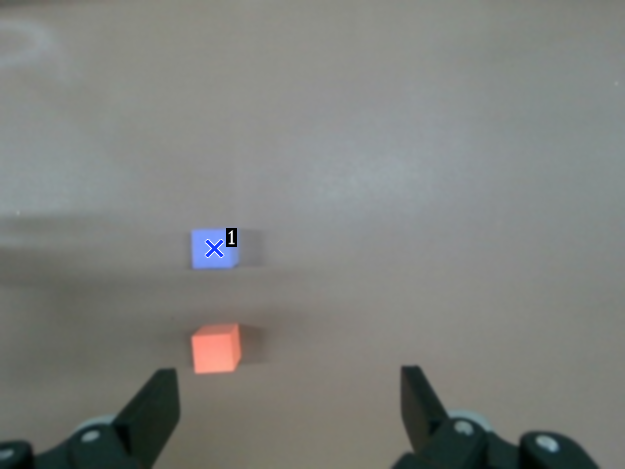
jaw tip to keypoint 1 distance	44.3 centimeters
